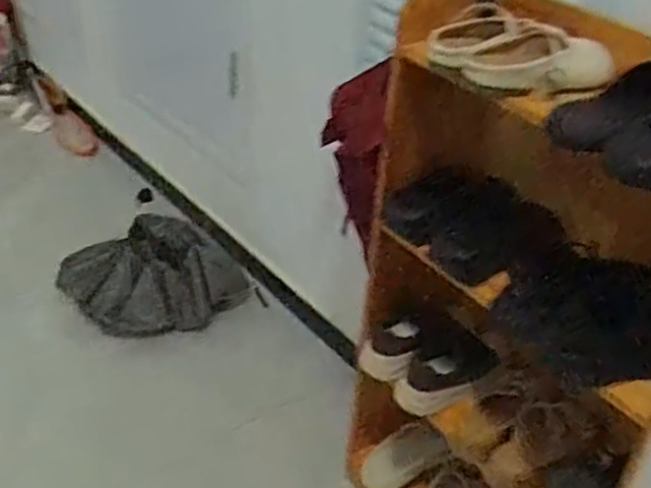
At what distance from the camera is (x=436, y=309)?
4.420 feet

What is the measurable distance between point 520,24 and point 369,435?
3.275 ft

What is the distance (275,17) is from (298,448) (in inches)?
54.55

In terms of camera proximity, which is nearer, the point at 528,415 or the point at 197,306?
the point at 528,415

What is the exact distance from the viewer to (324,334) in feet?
7.58

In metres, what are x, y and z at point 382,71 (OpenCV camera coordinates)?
(0.102, -0.308, 1.292)

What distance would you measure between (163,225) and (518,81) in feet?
4.74

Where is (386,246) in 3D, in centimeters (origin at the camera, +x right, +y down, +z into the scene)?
(11.4, 0.5, 135.3)

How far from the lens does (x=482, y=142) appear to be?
1.10 meters

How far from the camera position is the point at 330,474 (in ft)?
7.83

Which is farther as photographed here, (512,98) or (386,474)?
(386,474)

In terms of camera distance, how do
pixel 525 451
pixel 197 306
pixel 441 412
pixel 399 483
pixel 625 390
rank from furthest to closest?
pixel 197 306, pixel 399 483, pixel 441 412, pixel 525 451, pixel 625 390

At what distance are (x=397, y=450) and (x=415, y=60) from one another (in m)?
0.87

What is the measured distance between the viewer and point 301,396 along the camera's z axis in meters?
2.46

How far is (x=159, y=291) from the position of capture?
221.8 centimetres

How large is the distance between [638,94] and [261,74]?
1.30 m

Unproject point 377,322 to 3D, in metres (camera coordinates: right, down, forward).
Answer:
(0.104, 0.156, 1.445)

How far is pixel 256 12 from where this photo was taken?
211.3 centimetres

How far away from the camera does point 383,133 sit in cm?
127.7

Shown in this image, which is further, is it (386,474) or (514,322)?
(386,474)

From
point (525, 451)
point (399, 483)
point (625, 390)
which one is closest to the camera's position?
point (625, 390)

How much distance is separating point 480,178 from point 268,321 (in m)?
1.45

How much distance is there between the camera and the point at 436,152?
1177 mm
